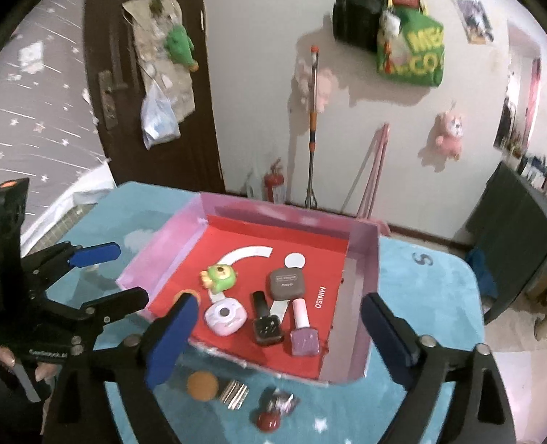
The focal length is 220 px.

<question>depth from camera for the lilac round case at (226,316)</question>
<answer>9.9 inches</answer>
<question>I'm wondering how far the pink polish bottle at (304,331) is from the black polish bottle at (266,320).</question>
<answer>1.9 inches</answer>
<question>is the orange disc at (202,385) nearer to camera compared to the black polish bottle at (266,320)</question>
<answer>Yes</answer>
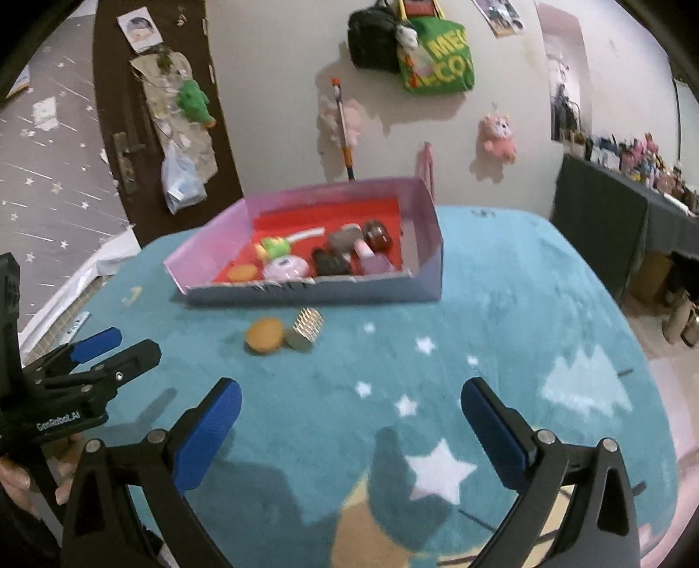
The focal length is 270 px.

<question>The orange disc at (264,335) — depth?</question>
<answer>8.9 inches</answer>
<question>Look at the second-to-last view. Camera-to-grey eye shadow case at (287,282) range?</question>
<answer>11.6 inches</answer>
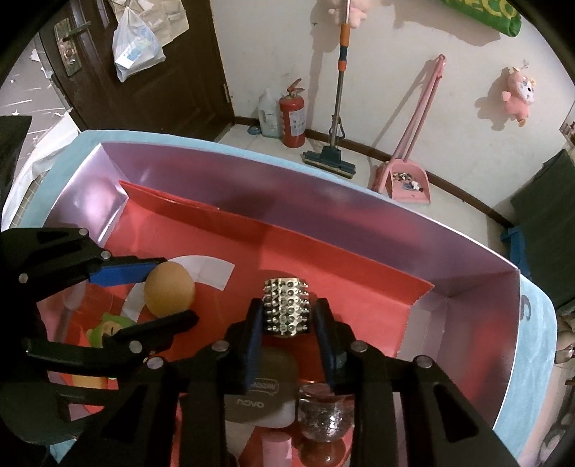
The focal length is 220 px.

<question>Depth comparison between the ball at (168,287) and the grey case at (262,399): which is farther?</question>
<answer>The ball</answer>
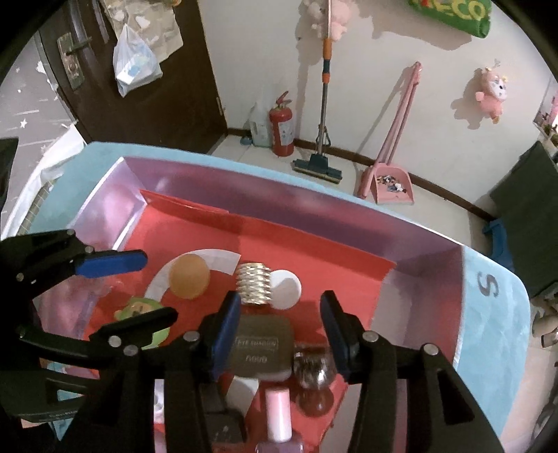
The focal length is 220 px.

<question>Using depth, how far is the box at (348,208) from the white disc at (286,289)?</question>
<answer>3.1 inches</answer>
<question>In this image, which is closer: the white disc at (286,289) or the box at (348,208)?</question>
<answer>The box</answer>
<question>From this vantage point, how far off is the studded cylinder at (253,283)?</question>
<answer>6.2 inches</answer>
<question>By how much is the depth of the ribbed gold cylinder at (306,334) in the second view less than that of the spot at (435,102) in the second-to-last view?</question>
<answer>16.6 inches</answer>
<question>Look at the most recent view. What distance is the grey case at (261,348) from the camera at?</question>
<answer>5.2 inches</answer>
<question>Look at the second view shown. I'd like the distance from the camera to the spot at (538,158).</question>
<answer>38.5 inches</answer>
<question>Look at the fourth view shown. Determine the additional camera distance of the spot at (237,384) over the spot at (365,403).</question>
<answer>3.5 inches</answer>
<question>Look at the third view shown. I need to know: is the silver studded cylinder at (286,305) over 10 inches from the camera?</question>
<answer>No</answer>
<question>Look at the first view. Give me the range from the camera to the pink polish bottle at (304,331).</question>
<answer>9.3 inches</answer>
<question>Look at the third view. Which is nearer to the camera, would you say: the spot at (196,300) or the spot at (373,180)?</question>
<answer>The spot at (196,300)</answer>
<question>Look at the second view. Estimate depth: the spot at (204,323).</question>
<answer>11.0 inches</answer>
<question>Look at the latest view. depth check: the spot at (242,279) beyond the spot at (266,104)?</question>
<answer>No</answer>
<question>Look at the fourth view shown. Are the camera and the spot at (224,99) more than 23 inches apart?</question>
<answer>Yes</answer>
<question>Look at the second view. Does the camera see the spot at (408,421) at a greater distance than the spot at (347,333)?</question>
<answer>No</answer>
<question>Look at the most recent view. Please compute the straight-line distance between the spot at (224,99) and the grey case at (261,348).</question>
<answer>55.6 inches</answer>
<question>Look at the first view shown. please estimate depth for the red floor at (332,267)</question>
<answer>12.8 inches</answer>
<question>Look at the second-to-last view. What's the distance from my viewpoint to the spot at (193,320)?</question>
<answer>4.7 inches</answer>
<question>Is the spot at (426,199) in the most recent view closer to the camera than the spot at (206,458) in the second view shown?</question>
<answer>No</answer>
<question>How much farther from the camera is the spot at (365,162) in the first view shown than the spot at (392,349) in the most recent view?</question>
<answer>43.5 inches</answer>
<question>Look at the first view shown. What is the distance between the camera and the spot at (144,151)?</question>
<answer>35.5 inches</answer>
